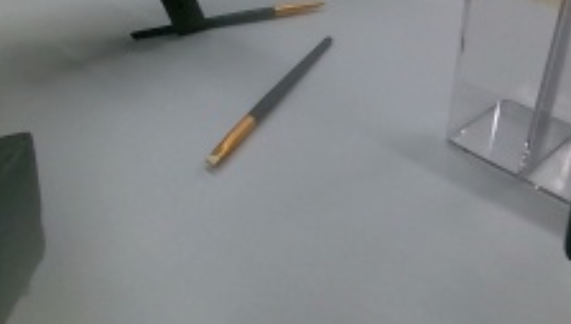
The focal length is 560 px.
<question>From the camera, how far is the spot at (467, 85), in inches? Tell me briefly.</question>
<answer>About 10.3 inches.</answer>
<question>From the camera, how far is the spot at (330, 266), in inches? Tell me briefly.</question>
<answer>About 9.0 inches.</answer>
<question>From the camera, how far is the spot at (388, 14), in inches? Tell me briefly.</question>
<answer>About 16.2 inches.</answer>
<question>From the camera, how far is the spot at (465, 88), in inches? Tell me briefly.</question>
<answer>About 10.4 inches.</answer>
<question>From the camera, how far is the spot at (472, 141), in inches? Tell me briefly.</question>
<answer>About 10.8 inches.</answer>
